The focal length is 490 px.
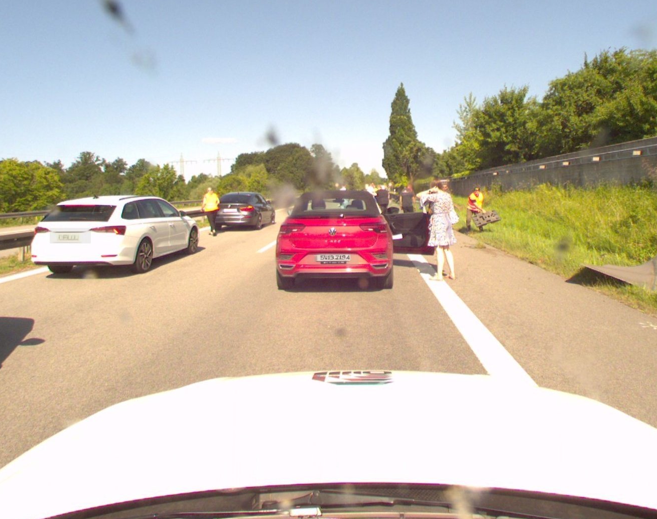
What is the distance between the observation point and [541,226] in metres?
16.4

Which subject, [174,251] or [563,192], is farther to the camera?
[563,192]

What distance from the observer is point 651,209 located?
11298 mm

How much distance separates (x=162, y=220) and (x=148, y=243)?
2.93 feet

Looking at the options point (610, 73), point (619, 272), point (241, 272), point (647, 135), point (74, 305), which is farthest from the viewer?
point (610, 73)

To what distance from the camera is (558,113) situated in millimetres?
20076

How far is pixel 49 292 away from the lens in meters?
7.93

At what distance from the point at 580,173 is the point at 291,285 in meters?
15.2

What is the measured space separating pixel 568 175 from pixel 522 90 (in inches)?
436

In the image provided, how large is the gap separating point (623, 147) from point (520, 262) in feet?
27.7

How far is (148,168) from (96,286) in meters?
67.8

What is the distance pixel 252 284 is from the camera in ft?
26.4

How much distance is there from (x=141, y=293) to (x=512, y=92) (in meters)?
26.3

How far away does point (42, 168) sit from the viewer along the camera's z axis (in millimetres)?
42702

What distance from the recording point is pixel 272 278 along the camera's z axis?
8583mm

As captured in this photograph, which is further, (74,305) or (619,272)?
(619,272)

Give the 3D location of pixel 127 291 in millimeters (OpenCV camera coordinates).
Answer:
(-3107, 449, 7848)

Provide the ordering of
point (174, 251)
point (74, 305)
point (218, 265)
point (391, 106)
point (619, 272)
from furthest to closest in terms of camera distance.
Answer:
point (391, 106)
point (174, 251)
point (218, 265)
point (619, 272)
point (74, 305)

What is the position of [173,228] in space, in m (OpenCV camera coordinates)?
(-3.37, -0.72, 10.82)

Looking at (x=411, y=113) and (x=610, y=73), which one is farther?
(x=411, y=113)

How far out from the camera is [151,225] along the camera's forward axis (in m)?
9.68

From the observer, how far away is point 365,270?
6.98 metres

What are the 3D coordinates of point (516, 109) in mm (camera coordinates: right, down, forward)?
(11508, -9008, 28359)
